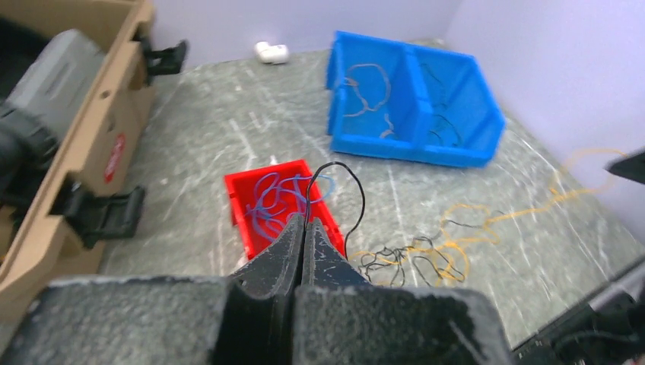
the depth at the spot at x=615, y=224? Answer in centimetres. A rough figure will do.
I'd say 65 centimetres.

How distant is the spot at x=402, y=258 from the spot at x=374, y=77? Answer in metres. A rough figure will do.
Best guess: 0.40 metres.

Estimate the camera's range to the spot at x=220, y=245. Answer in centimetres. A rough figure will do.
About 47 centimetres from the camera.

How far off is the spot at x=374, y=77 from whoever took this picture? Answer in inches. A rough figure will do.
Its depth is about 28 inches.

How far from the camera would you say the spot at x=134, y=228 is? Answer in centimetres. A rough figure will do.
The camera is 31 centimetres from the spot at x=134, y=228.

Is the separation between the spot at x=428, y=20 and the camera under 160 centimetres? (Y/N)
Y.

